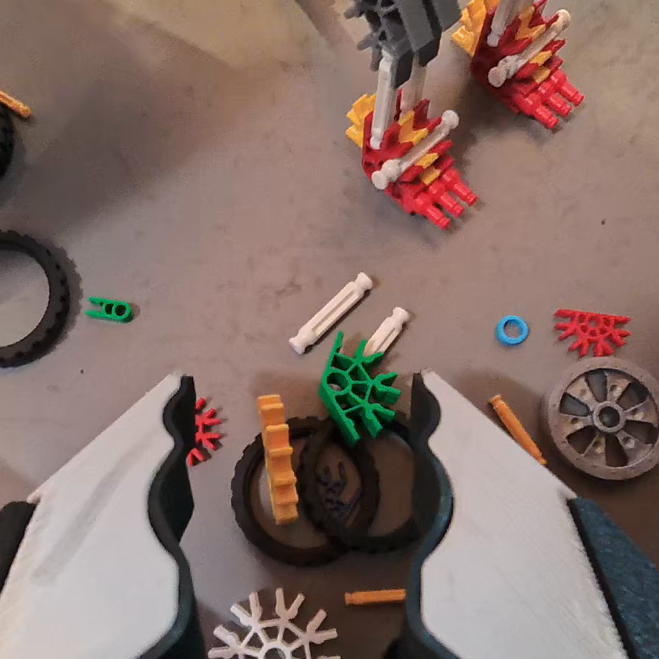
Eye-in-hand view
Question: Looking at this photo, what's the depth of the surface at column 278, row 594?
Answer: 152 millimeters

Question: Checking: how far is the surface at column 94, row 83 from my camera right now?
Answer: 218 millimeters

Question: Can you see whether the surface at column 362, row 254 or the surface at column 532, row 517 is farther from the camera?
Answer: the surface at column 362, row 254

